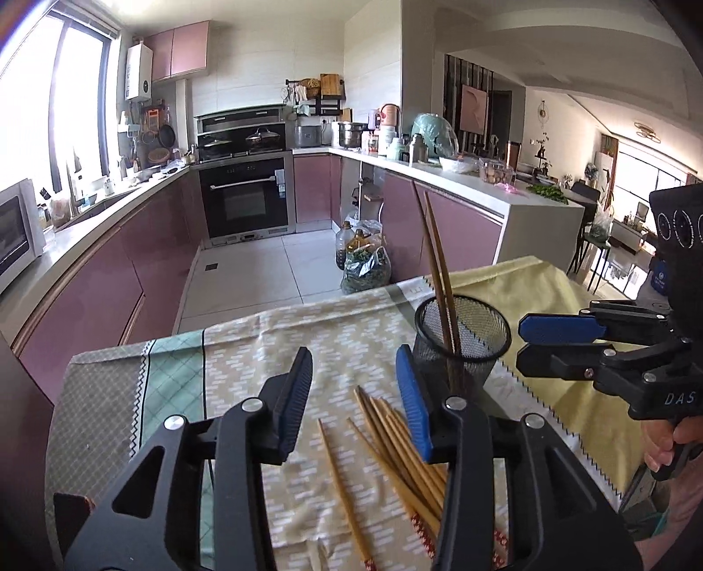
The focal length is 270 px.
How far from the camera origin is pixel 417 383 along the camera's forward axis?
92mm

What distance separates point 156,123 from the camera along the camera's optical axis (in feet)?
5.621

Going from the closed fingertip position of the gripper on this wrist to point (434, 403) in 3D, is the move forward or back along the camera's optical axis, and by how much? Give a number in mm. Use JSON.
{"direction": "back", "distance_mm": 49}

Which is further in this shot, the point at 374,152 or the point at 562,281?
the point at 374,152

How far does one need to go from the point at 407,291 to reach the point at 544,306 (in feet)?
0.839

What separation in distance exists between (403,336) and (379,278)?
114.8cm

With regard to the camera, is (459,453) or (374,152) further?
(374,152)

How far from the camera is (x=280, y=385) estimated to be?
0.091 meters

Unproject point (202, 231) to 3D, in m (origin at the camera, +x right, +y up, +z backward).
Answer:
(-1.361, 0.478, -2.140)

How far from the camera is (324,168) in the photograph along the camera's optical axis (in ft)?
7.444

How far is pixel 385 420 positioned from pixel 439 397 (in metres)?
0.180

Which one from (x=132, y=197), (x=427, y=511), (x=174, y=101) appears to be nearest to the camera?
(x=427, y=511)

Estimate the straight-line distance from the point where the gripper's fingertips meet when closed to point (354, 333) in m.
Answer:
0.219

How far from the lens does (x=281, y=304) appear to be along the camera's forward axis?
1.609 metres

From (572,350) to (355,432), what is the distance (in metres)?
0.201

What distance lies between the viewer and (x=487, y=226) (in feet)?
2.559

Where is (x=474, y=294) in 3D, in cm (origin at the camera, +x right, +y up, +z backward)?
(20.2, -1.6, -42.2)

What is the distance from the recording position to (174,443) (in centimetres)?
5.5

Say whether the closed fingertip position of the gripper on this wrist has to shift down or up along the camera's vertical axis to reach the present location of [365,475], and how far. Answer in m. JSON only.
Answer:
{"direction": "down", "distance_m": 0.130}

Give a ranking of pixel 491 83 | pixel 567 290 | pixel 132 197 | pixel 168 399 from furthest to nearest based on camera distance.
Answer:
pixel 491 83 → pixel 132 197 → pixel 567 290 → pixel 168 399

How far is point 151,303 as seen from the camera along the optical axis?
3.236 ft

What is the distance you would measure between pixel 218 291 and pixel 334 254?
95.1 cm

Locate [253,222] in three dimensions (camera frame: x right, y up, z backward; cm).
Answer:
(-91.7, 56.4, -231.3)

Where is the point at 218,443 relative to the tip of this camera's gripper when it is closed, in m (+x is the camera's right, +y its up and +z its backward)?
(-0.038, -0.010, 0.071)

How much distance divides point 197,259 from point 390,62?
224.2 centimetres

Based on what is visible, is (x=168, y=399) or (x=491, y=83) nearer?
(x=168, y=399)

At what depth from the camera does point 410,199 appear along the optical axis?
1205 mm
